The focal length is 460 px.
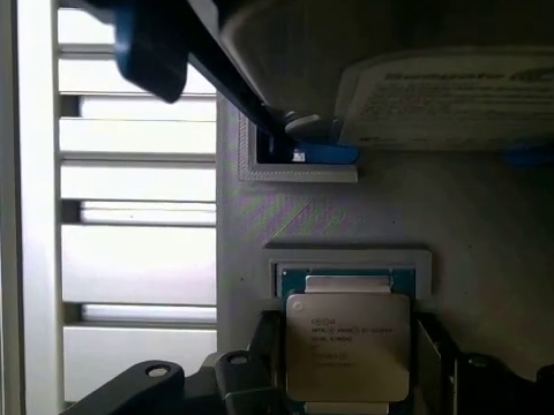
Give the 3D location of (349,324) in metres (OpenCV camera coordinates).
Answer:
(0.023, 0.037, 0.145)

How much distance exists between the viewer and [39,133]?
0.576ft

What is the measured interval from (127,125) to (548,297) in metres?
0.166

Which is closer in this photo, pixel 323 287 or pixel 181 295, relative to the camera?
pixel 323 287

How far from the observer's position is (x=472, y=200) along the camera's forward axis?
15.5cm

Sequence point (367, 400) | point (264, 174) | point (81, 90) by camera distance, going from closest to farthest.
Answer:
point (264, 174)
point (367, 400)
point (81, 90)

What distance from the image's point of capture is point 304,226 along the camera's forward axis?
16.1 centimetres

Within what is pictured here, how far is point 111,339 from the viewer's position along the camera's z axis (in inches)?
7.09

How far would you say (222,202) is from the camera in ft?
0.539

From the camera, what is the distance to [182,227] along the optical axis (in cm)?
17.3

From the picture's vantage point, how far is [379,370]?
0.144m

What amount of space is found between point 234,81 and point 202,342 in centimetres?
13.2

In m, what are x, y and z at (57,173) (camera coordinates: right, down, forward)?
(-0.083, -0.013, 0.177)

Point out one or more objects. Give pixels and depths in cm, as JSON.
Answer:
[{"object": "small square silver-topped cpu", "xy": [347, 355], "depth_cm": 14.5}]

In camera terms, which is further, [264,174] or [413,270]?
[413,270]

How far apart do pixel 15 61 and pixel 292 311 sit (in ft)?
0.462

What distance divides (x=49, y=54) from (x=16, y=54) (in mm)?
16

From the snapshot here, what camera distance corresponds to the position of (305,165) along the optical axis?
0.125 metres
